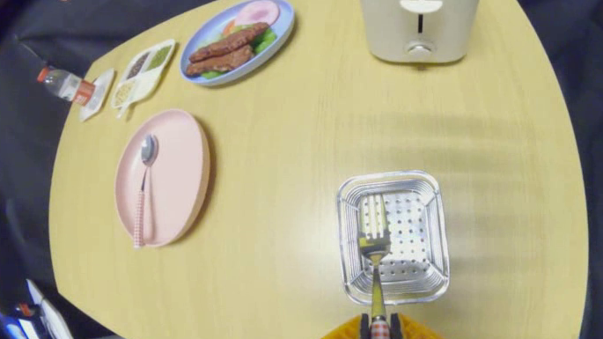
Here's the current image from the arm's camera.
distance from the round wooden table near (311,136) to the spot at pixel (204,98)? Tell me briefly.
My estimate is 20.9cm.
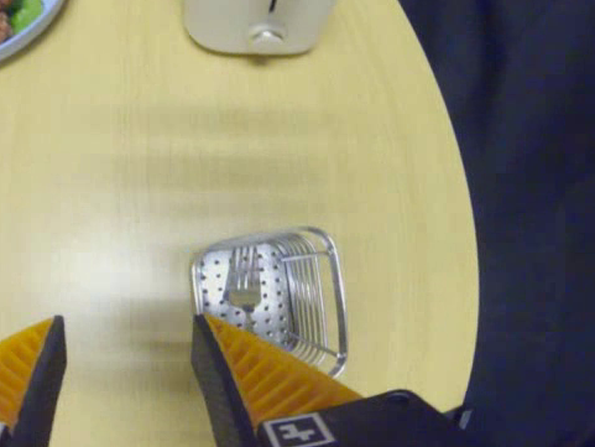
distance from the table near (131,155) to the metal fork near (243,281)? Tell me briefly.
My estimate is 14.4cm.
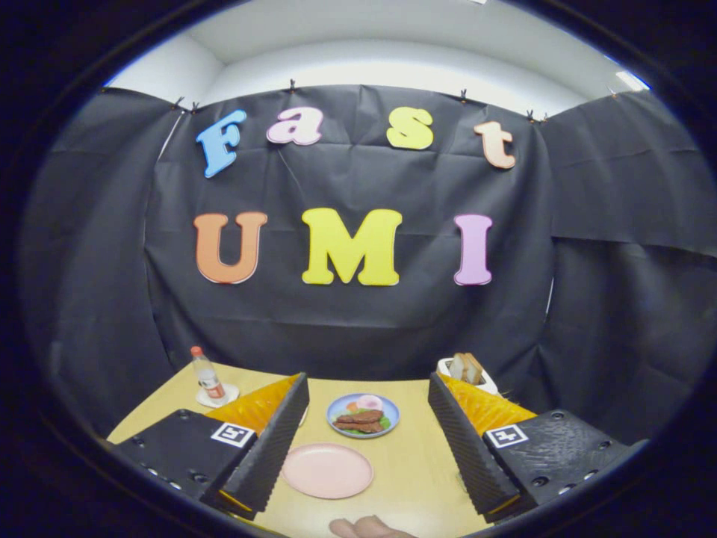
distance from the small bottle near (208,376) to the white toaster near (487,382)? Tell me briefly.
My estimate is 72.2cm.
